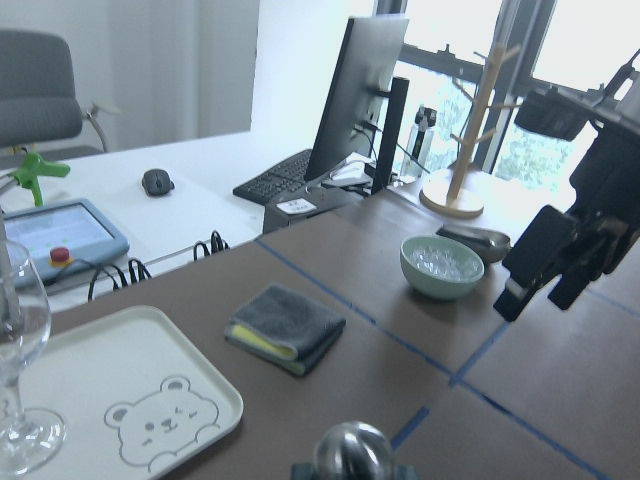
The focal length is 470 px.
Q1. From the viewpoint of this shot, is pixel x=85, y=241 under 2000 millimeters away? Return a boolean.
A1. true

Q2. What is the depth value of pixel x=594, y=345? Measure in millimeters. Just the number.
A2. 702

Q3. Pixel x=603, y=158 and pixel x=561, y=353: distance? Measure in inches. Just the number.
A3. 15.7

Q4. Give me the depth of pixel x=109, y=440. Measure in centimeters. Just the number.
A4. 44.7

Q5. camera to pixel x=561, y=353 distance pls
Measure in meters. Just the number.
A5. 0.673

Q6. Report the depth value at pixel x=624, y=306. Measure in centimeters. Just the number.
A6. 81.3

